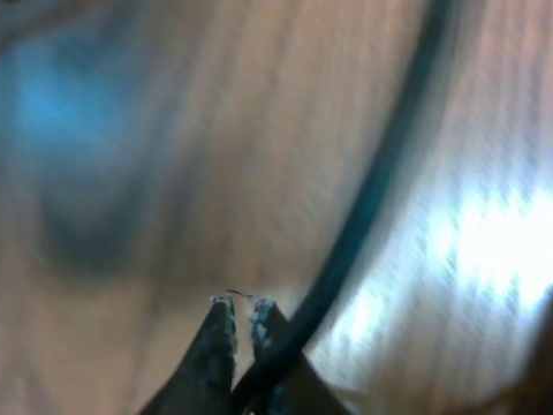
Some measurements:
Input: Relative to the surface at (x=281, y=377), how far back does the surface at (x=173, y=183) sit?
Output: 7.4 cm.
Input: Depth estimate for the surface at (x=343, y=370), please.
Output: 14.2 cm.
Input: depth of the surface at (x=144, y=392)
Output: 14.8 cm.
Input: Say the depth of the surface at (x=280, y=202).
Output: 13.6 cm.
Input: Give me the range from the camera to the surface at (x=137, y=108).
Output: 13.4 cm.
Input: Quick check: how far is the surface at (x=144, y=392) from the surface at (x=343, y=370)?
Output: 8.0 cm.
